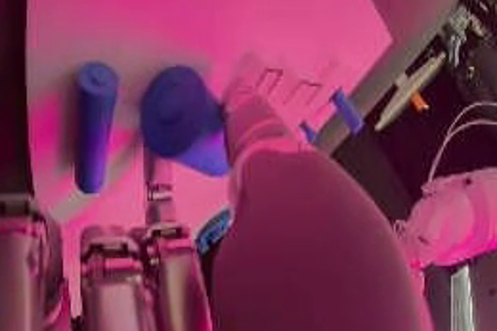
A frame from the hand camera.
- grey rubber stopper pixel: Grey rubber stopper not found.
